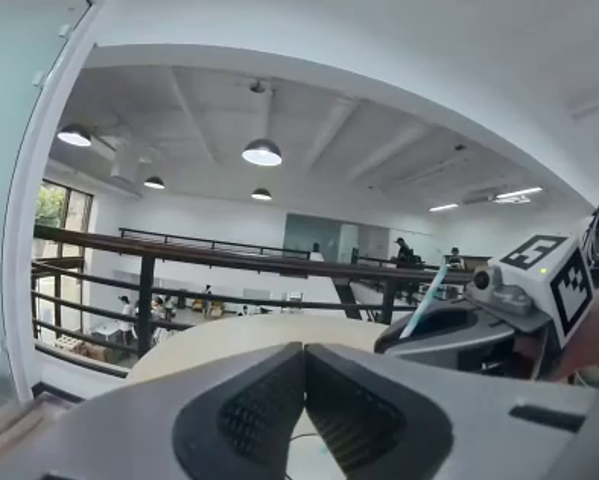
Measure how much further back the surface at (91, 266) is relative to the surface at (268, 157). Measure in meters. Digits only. 2.01
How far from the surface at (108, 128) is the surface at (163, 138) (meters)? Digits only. 1.39
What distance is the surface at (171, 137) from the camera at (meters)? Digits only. 4.64
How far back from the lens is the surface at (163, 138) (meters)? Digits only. 4.65
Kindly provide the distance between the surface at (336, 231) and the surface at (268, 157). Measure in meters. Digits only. 4.62
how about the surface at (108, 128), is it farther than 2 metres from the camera yep
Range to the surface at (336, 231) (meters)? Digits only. 7.02
